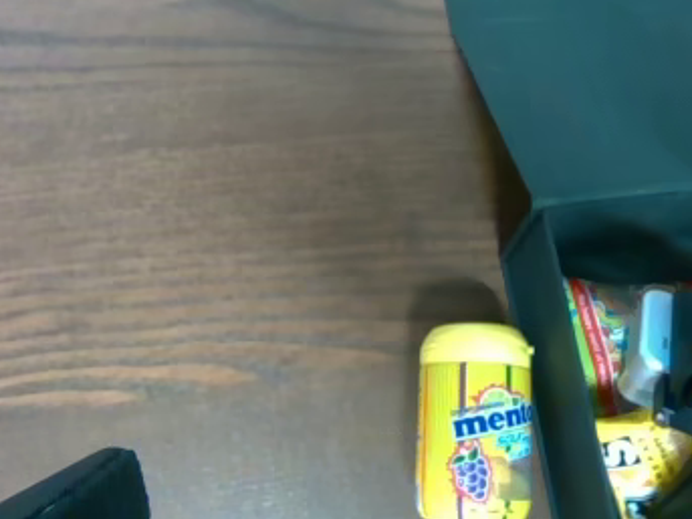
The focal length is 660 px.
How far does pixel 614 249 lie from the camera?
0.359 m

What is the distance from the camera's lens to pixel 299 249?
0.388 metres

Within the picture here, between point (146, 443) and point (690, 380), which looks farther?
point (146, 443)

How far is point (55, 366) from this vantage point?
1.216ft

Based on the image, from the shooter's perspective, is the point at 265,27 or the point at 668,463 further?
the point at 265,27

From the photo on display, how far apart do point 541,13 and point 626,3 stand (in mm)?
64

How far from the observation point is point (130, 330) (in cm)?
37.6

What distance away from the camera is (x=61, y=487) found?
0.084 meters

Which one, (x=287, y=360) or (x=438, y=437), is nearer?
(x=438, y=437)

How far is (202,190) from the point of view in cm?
40.0

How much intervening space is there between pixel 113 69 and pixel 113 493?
0.380 m

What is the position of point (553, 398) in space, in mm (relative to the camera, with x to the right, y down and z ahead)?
(106, 71, 322)

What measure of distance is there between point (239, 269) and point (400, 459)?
13.9 cm

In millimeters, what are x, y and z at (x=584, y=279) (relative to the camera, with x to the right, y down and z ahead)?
(136, 12, 361)

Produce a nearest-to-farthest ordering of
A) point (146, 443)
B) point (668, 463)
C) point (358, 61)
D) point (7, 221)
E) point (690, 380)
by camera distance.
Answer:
1. point (690, 380)
2. point (668, 463)
3. point (146, 443)
4. point (7, 221)
5. point (358, 61)

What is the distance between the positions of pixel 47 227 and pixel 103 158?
0.164ft

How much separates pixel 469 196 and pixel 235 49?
0.578 feet

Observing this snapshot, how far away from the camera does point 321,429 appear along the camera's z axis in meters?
0.358

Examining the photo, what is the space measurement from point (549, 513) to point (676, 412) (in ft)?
0.501

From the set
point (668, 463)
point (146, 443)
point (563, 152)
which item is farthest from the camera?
point (146, 443)

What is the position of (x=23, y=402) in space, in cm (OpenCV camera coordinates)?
(-16.5, 7.4, 36.5)

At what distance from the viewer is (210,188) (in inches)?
15.75

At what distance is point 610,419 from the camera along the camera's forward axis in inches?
12.19
